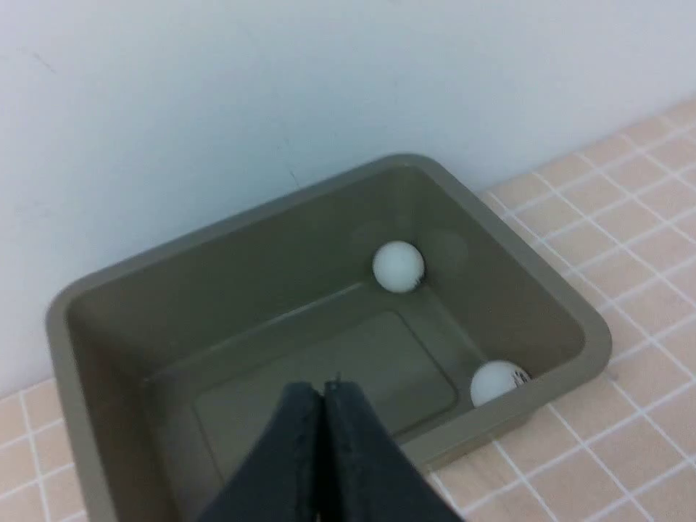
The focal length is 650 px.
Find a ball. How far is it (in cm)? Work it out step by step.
Position in the image: (397, 258)
Endpoints: (398, 241), (398, 292)
Size in the image = 292 - 241 = 51 px
Physical size: about 4.0 cm
Depth = focal length * physical size / size in the image = 650 * 4.0 / 51 = 51.0 cm
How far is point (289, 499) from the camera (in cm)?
7.8
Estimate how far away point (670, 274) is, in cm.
50.3
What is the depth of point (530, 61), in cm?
52.4
